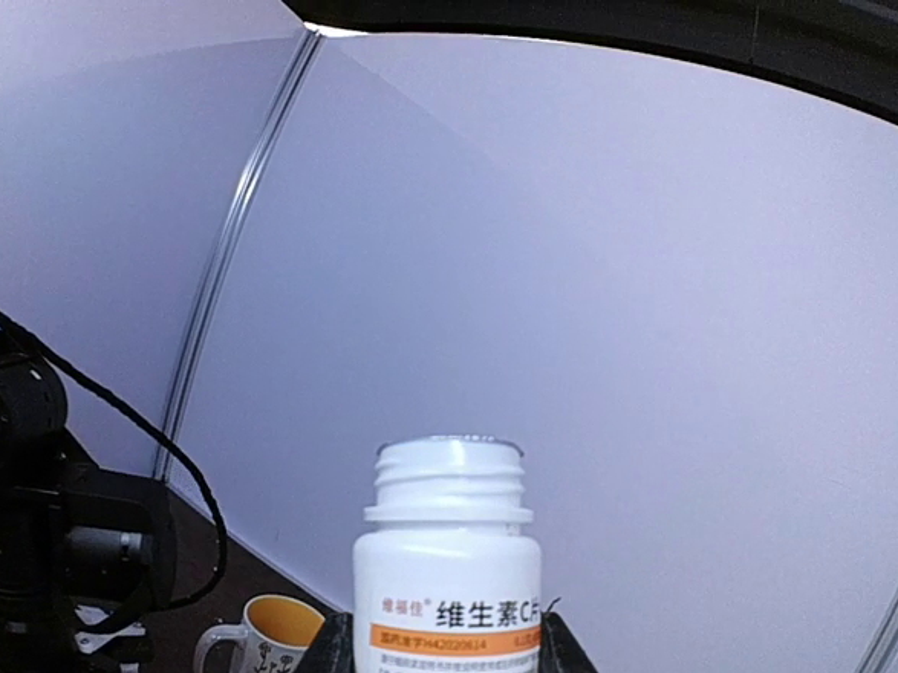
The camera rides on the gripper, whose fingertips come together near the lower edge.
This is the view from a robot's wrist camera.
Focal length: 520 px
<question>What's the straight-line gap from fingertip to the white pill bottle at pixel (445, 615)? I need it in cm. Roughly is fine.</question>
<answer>3</answer>
